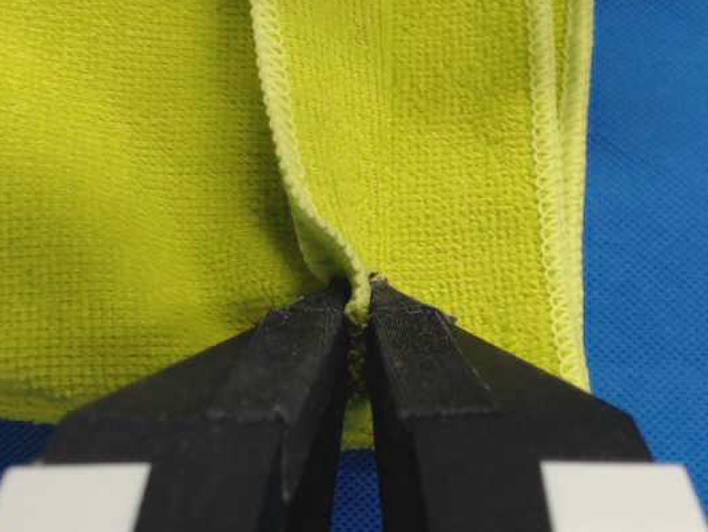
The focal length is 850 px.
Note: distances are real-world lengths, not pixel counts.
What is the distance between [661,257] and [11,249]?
10.5 cm

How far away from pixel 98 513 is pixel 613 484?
0.040 metres

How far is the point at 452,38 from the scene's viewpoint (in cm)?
14.6

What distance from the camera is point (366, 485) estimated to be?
0.139 m

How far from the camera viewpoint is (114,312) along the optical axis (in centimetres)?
12.8

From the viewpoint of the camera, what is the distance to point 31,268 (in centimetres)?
12.8

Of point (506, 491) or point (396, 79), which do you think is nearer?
point (506, 491)

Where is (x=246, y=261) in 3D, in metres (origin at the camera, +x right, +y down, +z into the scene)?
(-0.017, -0.001, 0.137)

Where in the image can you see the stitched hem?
(290, 189)

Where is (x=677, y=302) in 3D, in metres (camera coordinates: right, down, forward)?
(0.054, 0.006, 0.143)

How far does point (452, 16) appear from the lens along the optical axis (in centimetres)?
14.6

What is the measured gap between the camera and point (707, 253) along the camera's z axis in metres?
0.144

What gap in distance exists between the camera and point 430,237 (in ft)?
0.454

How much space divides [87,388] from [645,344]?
0.293 feet

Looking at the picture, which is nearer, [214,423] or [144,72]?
[214,423]

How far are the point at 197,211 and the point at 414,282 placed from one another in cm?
3.8

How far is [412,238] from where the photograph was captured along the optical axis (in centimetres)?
13.8
